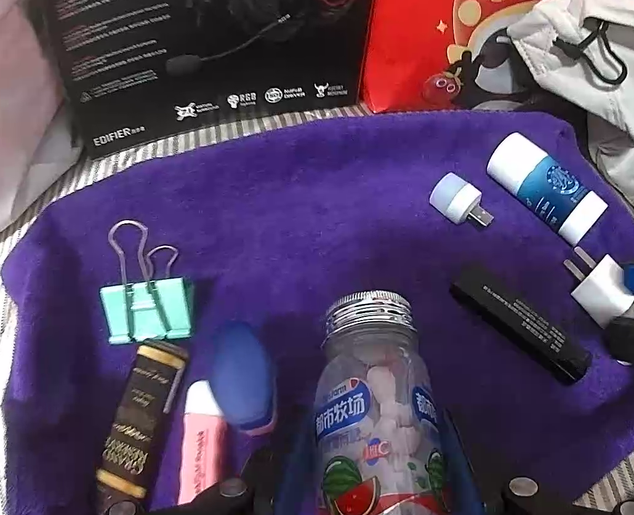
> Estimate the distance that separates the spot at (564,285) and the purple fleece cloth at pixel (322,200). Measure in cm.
14.5 cm
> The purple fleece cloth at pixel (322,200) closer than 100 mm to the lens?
no
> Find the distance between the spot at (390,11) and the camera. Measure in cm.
21.5 cm
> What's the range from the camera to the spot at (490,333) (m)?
0.163 m
